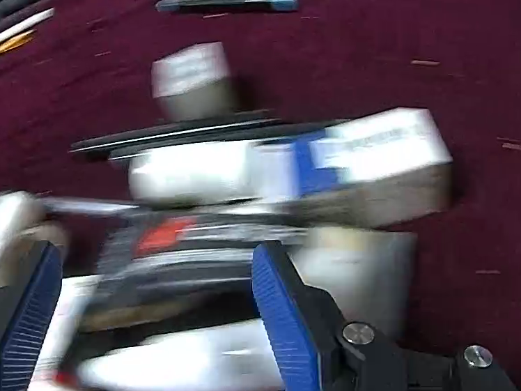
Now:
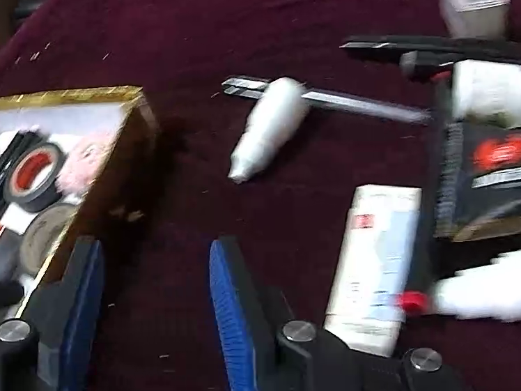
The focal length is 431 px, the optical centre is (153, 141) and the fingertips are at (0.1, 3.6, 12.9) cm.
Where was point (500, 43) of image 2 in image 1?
[218, 118]
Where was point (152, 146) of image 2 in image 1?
out of view
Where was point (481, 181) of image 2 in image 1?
[127, 271]
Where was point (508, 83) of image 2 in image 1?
[190, 165]
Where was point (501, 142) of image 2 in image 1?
[163, 228]
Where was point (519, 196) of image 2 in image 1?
[144, 284]
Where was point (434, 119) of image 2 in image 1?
[134, 210]
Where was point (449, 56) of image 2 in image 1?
[150, 145]
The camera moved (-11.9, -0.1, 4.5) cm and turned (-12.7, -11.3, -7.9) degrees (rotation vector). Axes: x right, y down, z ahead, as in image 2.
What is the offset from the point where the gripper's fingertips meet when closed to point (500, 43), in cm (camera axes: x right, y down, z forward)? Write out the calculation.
Match in image 1: (218, 118)
Lens distortion: too large to triangulate
Depth ≈ 19.5 cm
Right of the camera ≈ 21.3 cm
Down from the camera ≈ -6.0 cm
From the fingertips = (right, down, depth) - fingertips = (21.3, -6.0, 19.5) - (0.1, 3.6, 12.9) = (21.2, -9.6, 6.6) cm
Between the fingers? no
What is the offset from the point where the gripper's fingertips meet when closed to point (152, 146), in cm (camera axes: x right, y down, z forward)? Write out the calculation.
Match in image 1: out of view, so can't triangulate
Depth ≈ 29.4 cm
Right of the camera = (x - centre x) * depth / focal length = (152 - 153) * 29.4 / 431 = -0.1 cm
Down from the camera = (y - centre y) * depth / focal length = (146 - 141) * 29.4 / 431 = 0.3 cm
From the fingertips = (right, down, depth) - fingertips = (-0.1, 0.3, 29.4) - (0.1, 3.6, 12.9) = (-0.2, -3.3, 16.5) cm
Between the fingers? no
